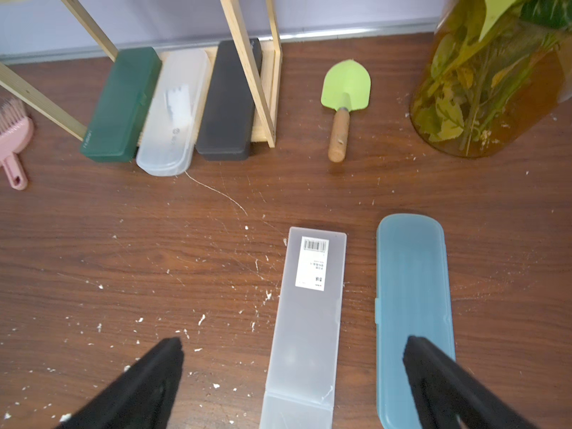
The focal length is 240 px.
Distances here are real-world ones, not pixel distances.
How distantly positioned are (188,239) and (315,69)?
1.113 feet

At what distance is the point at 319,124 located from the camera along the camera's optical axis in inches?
14.96

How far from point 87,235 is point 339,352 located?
399 millimetres

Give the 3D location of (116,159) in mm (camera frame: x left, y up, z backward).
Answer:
(260, 79, -366)

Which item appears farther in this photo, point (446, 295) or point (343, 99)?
point (343, 99)

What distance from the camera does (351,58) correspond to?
41.9 centimetres

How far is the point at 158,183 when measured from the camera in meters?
0.39

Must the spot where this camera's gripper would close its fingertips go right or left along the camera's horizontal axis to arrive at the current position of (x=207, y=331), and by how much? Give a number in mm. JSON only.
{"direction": "left", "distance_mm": 96}

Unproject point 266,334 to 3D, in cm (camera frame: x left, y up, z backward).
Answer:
(2.3, -13.4, -28.6)

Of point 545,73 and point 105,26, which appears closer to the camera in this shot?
point 545,73

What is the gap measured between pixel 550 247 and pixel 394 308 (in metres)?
0.20

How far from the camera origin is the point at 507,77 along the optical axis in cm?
24.0

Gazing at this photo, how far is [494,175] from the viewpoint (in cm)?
31.9

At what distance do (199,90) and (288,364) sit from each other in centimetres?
39.0

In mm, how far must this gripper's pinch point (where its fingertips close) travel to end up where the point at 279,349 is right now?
188

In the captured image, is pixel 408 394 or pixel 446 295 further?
pixel 446 295

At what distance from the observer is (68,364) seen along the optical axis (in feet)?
1.00

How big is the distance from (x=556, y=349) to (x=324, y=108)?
1.270 ft

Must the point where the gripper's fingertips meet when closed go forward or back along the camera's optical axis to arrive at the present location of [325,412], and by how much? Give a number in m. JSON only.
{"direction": "forward", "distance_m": 0.145}

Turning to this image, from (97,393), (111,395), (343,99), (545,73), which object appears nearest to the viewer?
(111,395)

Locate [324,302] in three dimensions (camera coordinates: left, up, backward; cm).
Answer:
(-4.4, -9.3, -27.2)

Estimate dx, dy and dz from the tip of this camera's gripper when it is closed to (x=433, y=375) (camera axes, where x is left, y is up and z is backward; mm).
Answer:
(-47, 3, 18)

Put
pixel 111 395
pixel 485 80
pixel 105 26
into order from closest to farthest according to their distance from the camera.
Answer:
pixel 111 395, pixel 485 80, pixel 105 26

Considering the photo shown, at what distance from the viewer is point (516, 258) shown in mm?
281

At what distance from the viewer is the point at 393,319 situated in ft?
0.86

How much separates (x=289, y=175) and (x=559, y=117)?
380 mm

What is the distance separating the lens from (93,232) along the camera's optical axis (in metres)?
0.37
